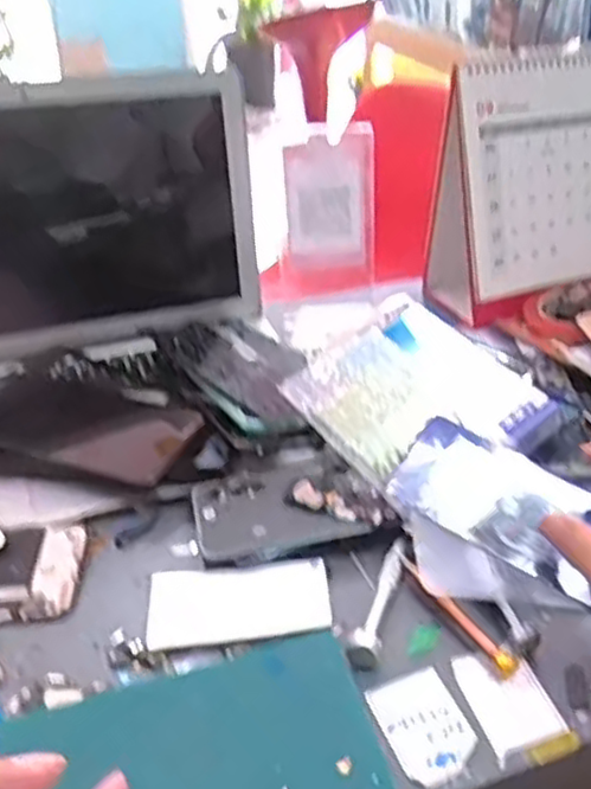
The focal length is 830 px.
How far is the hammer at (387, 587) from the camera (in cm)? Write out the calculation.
Edges: (396, 538), (357, 670)
Physical span across the view ≈ 7.9 cm
Span in pixels = sqrt((396 - 357)^2 + (670 - 538)^2) = 138 px
Depth = focal length * physical span / span in pixels = 830 * 7.9 / 138 = 47.5 cm
